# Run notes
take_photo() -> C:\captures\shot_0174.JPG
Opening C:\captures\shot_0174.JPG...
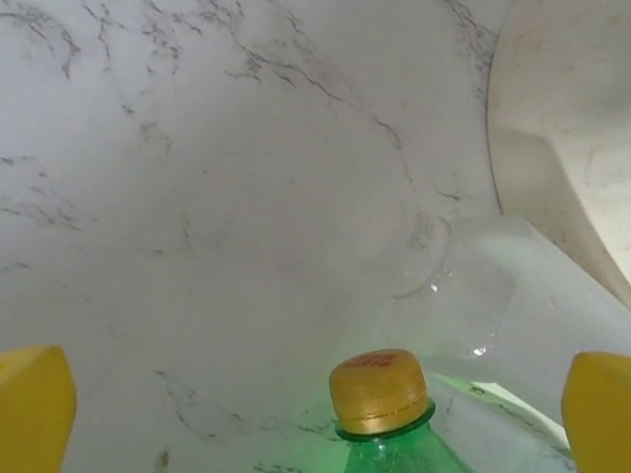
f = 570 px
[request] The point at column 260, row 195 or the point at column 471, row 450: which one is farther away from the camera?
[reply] point at column 471, row 450
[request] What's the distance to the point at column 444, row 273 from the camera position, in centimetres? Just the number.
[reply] 19.5
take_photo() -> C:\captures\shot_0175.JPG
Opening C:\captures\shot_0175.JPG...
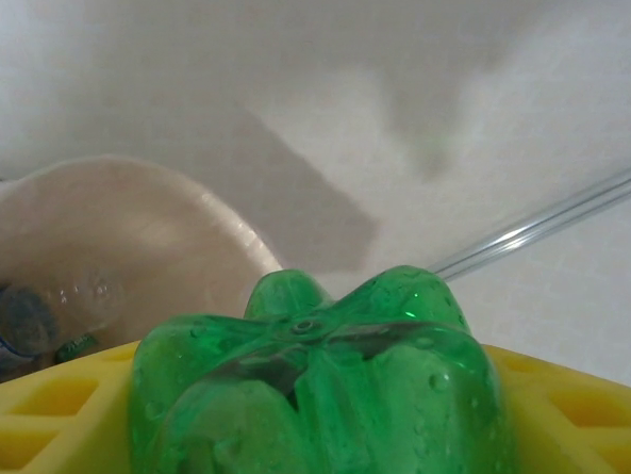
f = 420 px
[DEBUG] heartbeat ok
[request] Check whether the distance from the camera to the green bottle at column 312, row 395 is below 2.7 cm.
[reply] No.
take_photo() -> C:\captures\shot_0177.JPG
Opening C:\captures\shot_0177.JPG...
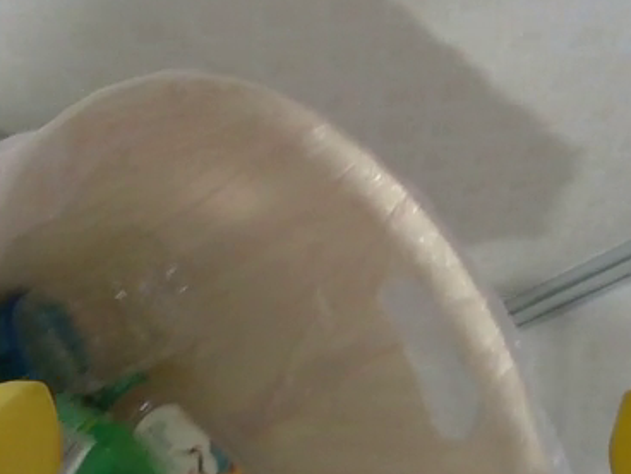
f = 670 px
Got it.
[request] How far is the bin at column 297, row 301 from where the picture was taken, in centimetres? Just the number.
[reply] 38.1
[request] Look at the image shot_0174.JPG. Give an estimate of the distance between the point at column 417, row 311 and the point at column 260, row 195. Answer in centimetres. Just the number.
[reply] 6.9
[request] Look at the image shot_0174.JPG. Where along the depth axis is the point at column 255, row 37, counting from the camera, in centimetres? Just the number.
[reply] 20.8
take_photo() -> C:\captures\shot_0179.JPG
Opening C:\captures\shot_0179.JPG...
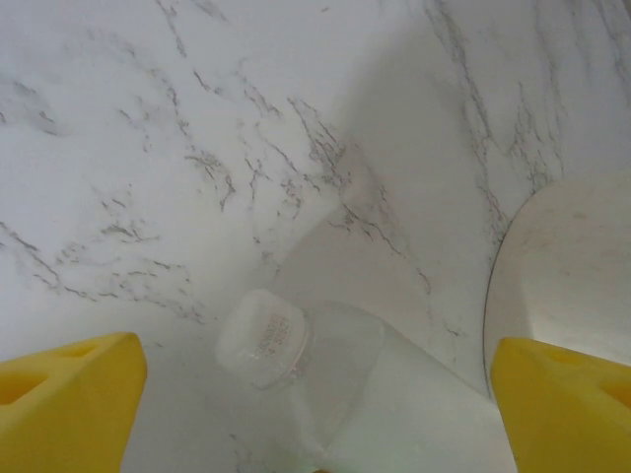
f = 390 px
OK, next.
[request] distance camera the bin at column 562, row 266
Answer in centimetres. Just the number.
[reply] 21.5
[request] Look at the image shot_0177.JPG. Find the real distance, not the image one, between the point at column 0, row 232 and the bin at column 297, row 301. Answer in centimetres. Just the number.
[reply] 22.1
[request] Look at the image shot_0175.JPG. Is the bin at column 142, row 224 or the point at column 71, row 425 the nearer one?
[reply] point at column 71, row 425
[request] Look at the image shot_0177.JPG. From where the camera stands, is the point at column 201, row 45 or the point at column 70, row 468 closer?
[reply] point at column 70, row 468
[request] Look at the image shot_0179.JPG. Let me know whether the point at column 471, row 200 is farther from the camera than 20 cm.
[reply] Yes.
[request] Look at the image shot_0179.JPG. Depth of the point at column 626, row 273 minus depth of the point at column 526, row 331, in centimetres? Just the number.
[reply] -3.6
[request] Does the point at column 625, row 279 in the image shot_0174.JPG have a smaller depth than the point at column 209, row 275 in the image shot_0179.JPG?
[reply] No.
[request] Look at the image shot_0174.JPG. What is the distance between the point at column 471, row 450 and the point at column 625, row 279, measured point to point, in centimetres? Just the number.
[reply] 9.5
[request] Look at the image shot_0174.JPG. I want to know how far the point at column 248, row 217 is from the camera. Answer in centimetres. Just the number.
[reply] 20.1
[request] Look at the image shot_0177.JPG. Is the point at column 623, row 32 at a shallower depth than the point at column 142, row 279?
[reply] No.
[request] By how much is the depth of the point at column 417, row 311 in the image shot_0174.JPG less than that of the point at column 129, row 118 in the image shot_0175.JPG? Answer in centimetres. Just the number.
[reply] 28.2
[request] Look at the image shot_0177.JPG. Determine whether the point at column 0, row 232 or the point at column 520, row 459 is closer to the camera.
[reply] point at column 0, row 232
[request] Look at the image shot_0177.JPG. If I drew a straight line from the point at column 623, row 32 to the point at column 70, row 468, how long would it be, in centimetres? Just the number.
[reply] 48.3
